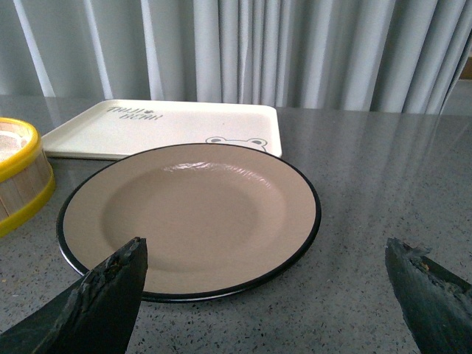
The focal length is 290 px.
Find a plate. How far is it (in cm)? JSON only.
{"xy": [192, 213], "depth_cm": 30.2}
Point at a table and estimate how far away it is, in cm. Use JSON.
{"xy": [383, 169], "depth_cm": 42.6}
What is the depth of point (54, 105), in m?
0.689
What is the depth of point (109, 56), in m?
0.646
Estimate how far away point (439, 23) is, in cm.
56.6
